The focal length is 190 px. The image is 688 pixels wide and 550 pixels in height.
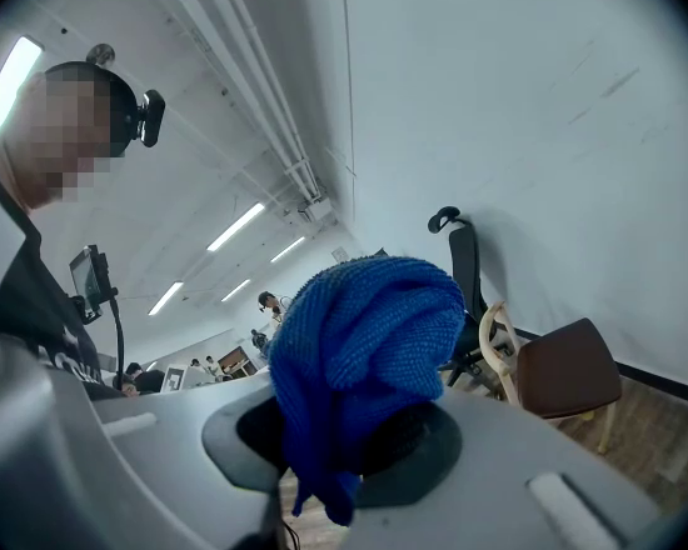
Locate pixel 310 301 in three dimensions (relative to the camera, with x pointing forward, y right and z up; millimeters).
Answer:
(69, -12, -10)

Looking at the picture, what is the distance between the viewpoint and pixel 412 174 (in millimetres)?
1236

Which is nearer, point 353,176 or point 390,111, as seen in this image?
point 390,111

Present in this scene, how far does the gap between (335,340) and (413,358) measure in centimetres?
3.0

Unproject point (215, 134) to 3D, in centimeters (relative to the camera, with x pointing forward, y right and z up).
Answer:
(198.8, -178.8, 200.7)

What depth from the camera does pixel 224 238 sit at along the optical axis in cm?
291.6

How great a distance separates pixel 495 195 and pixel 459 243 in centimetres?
40.5

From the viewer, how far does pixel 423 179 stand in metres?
1.159

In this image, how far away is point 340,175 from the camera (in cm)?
277.5

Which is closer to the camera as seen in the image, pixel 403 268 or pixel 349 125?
pixel 403 268

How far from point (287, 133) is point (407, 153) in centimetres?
141.1

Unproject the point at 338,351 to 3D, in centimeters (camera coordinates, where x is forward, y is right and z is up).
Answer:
(6.7, -0.2, -2.9)

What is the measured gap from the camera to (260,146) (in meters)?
2.653

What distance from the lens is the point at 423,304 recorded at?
0.073 metres

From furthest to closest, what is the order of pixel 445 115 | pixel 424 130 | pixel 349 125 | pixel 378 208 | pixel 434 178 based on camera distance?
pixel 378 208, pixel 349 125, pixel 434 178, pixel 424 130, pixel 445 115

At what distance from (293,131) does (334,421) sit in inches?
96.32

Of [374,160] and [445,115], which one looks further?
[374,160]

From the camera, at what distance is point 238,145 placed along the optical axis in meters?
2.377

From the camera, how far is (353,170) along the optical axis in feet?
7.212

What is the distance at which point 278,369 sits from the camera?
61 mm

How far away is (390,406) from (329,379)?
2.7cm

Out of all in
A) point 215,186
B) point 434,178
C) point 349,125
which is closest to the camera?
point 434,178
